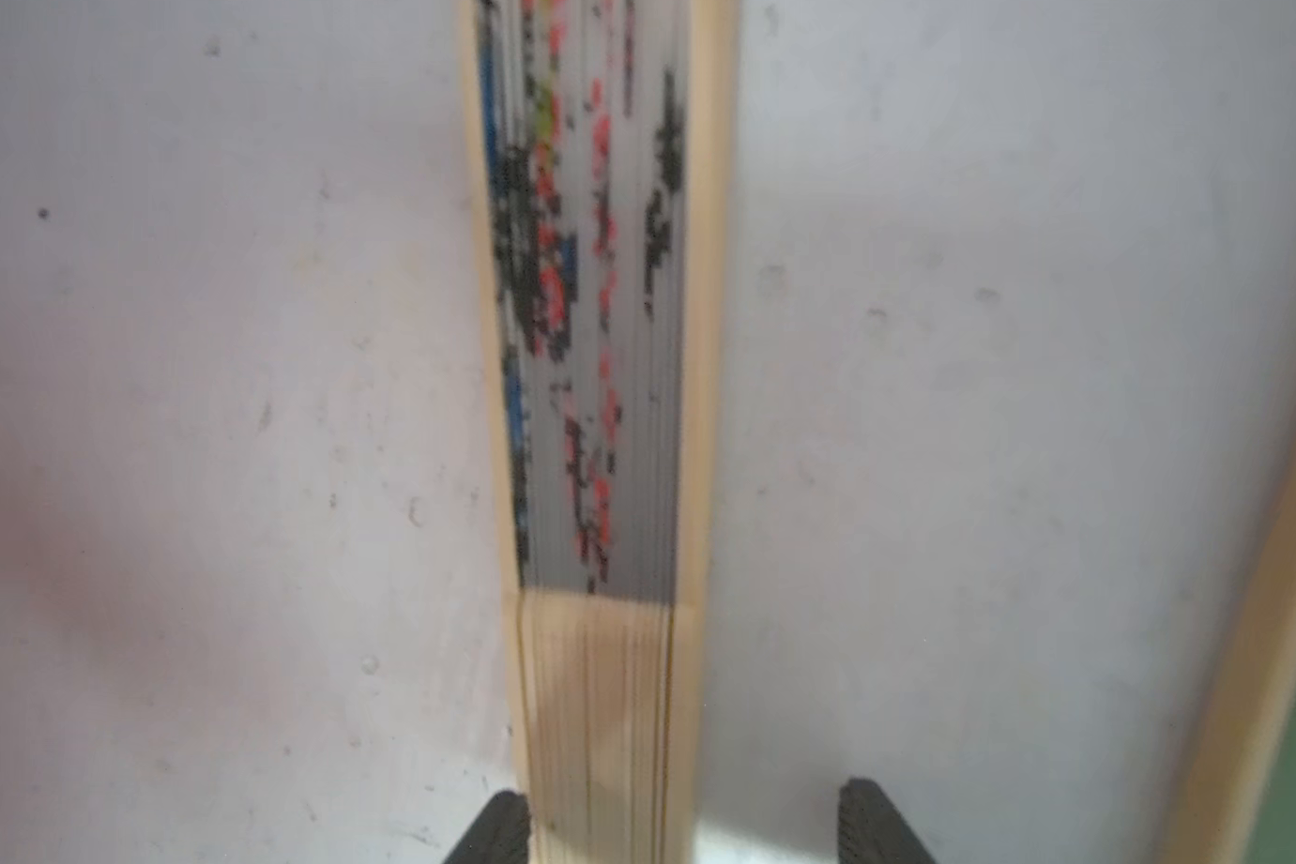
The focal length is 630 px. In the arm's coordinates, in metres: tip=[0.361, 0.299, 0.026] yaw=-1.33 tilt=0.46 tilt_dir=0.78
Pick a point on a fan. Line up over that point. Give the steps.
Fan: pixel (605, 708)
Where the gripper would land: (626, 790)
Offset right in the image ≈ -0.003 m
Offset up in the image ≈ 0.013 m
Image right, in the arm's axes = (cos(yaw), sin(yaw)) = (cos(-1.33), sin(-1.33)) = (0.238, -0.971)
Image up, in the arm's axes = (-sin(yaw), cos(yaw)) = (0.971, 0.238)
Move = offset right × image right + offset up × image up = -0.003 × (0.238, -0.971) + 0.013 × (0.971, 0.238) = (0.012, 0.006) m
Target = tip + move = (0.361, 0.299) + (0.012, 0.006) = (0.373, 0.305) m
Length of the move = √(0.012² + 0.006²) = 0.013 m
Lined up before moving (within 0.02 m)? 0.013 < 0.02, so yes
